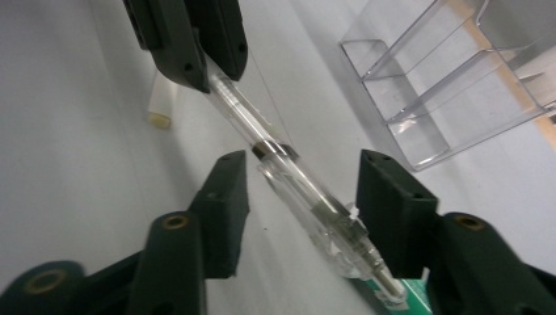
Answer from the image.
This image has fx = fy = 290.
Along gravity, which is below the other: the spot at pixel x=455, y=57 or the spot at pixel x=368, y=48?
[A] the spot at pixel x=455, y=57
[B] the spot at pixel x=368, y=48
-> B
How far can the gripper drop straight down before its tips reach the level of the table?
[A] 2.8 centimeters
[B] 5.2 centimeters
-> B
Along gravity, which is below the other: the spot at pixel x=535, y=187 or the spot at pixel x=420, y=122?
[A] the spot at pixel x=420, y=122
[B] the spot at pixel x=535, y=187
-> B
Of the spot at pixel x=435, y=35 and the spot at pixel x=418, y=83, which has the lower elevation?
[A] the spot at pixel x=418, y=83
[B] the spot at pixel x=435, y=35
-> A
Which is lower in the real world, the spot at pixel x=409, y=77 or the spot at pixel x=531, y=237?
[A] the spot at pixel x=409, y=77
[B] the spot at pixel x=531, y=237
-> B
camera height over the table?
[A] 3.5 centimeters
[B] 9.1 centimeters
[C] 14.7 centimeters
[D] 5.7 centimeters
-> C
